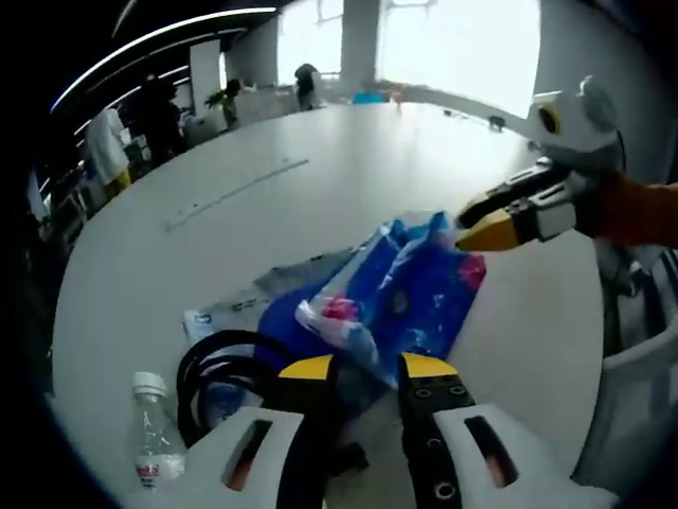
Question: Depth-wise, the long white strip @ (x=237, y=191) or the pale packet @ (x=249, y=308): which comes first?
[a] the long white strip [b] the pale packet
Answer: b

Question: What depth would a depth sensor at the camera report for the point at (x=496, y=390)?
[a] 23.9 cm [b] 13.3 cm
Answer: b

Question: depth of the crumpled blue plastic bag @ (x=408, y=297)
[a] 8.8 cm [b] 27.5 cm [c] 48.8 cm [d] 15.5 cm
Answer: d

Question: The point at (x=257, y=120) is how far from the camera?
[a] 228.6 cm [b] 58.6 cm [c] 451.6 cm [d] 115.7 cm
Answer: d

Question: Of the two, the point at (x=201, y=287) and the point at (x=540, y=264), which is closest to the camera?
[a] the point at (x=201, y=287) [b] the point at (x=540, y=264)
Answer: a

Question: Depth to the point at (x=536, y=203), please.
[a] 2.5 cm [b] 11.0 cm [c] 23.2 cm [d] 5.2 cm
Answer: b

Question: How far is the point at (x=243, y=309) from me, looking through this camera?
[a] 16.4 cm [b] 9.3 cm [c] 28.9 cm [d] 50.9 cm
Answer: a

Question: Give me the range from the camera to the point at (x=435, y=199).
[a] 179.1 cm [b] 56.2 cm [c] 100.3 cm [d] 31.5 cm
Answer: d

